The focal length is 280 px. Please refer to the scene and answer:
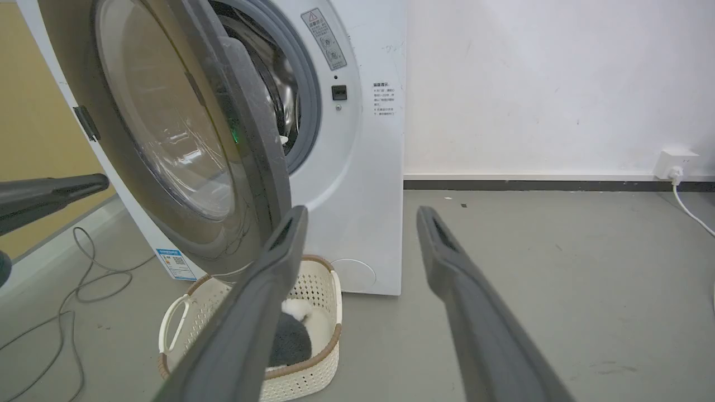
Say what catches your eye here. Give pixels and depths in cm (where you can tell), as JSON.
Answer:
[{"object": "door", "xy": [262, 156]}, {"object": "cream perforated basket", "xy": [316, 360], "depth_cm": 40.4}, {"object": "machine", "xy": [368, 168], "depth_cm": 46.0}, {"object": "white cord", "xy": [676, 178]}]

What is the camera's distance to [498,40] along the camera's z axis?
76.4 cm

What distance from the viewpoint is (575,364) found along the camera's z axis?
1.661 ft

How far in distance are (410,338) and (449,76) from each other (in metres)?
0.74

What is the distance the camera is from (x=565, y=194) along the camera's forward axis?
3.196ft

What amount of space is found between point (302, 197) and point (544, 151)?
2.799 feet

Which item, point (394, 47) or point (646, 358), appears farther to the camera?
point (646, 358)

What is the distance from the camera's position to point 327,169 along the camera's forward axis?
0.49 meters

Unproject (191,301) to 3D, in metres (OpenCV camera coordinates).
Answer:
(-0.322, 0.201, 0.528)

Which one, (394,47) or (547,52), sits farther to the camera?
(547,52)

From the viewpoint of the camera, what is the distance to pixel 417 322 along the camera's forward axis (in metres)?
0.61

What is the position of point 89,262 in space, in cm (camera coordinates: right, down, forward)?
(-88.5, 21.2, 86.8)

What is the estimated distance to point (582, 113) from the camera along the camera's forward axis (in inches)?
33.09

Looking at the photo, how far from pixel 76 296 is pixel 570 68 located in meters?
1.59

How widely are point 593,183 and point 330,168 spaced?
3.288 ft

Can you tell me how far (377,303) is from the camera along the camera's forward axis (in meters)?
0.66

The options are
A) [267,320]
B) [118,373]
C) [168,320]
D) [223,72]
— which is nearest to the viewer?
[267,320]

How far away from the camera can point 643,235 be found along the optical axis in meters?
0.76
